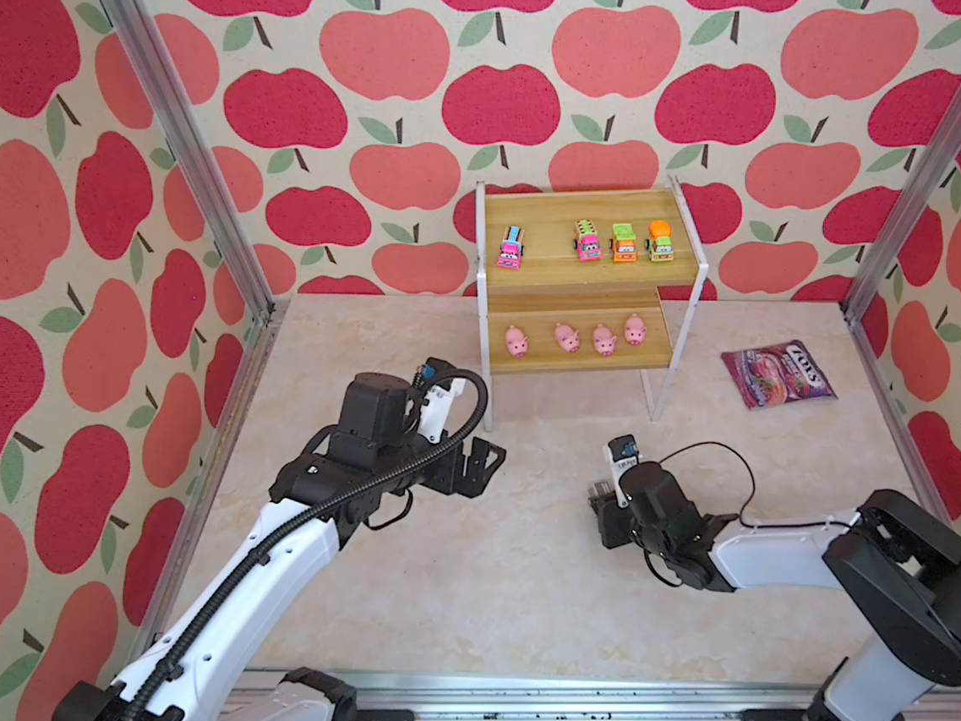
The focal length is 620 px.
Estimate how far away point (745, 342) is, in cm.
117.7
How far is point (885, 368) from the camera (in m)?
1.186
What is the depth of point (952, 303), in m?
0.989
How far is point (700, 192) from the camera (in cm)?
108.7
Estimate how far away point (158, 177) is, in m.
0.939
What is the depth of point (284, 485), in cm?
54.7
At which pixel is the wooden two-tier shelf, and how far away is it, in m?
(568, 281), 0.801 m
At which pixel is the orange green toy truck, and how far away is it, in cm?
(658, 241), 80.8 cm
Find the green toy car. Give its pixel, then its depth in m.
(625, 250), 0.808 m
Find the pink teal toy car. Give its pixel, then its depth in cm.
(510, 255), 79.9 cm
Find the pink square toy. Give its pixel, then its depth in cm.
(567, 338), 93.4 cm
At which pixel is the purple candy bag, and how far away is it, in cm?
(776, 373), 108.9 cm
